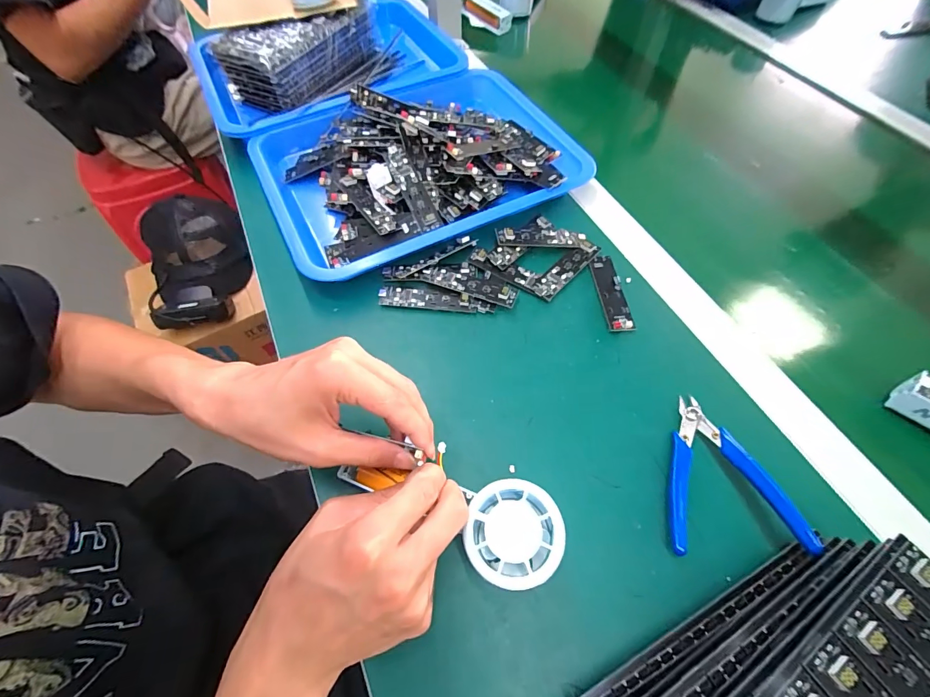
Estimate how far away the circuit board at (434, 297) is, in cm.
37.6
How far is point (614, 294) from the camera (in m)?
0.378
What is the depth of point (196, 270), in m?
0.602
